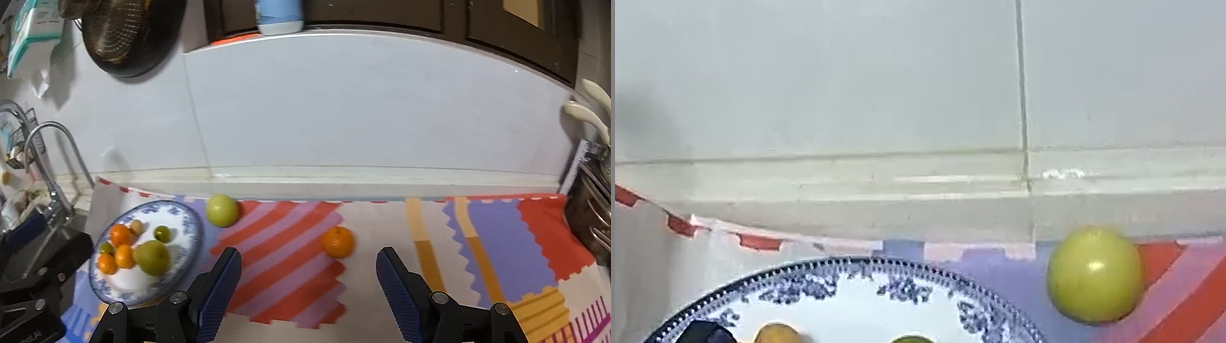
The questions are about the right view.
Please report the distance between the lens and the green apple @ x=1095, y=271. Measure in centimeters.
32.4
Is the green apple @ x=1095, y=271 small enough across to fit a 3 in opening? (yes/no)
Yes.
